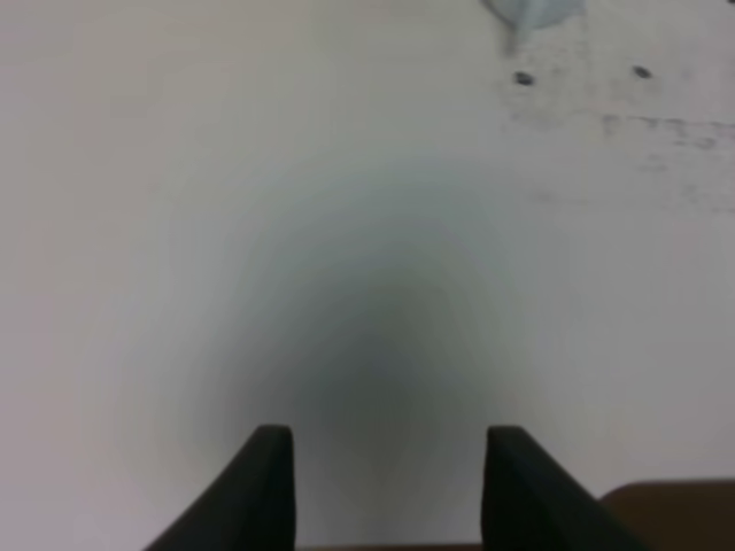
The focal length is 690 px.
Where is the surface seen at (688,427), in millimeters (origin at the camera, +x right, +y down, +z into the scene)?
(147, 69, 328)

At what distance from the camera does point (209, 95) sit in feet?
1.248

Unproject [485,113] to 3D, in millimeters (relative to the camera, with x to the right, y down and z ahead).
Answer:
(62, -93, 388)

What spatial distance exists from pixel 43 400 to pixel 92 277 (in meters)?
0.061

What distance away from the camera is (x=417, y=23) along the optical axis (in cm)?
40.9

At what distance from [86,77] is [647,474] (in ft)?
1.138

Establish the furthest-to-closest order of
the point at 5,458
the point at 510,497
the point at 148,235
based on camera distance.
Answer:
the point at 148,235, the point at 5,458, the point at 510,497

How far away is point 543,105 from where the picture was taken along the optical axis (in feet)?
1.289

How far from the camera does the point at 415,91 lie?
391mm

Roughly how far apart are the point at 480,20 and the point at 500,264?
156 millimetres

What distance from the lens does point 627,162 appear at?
15.02 inches

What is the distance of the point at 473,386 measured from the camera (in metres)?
0.329

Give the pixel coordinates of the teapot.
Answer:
(535, 13)

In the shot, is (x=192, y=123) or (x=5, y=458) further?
(x=192, y=123)

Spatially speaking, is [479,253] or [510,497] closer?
[510,497]

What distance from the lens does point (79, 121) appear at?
1.211ft

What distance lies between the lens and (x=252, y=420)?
31.5 cm

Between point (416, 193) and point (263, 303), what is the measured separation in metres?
0.099
